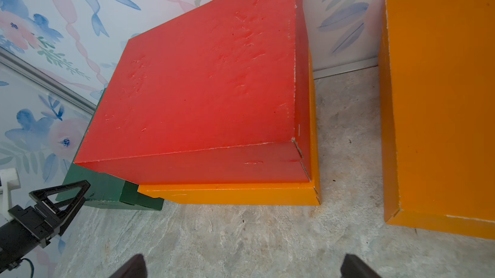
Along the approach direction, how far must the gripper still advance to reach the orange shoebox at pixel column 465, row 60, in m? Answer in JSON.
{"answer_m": 0.209}

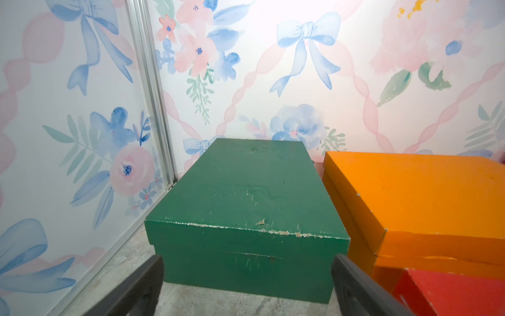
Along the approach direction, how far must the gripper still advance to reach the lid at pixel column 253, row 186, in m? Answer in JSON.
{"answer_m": 0.177}

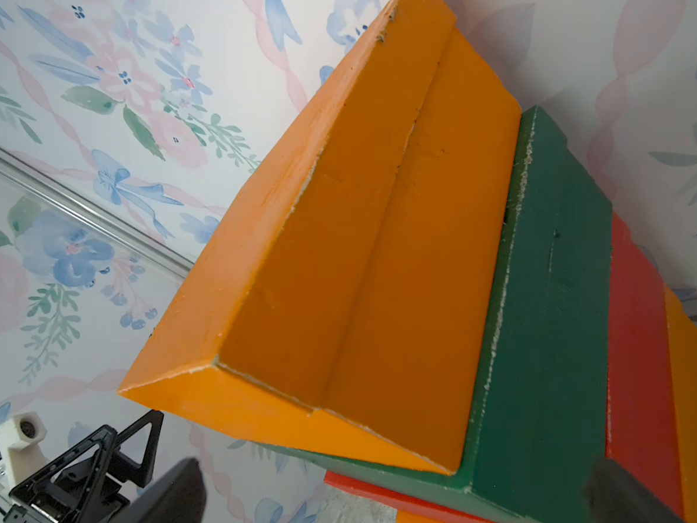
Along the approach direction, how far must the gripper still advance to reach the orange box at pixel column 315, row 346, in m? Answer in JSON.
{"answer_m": 0.053}

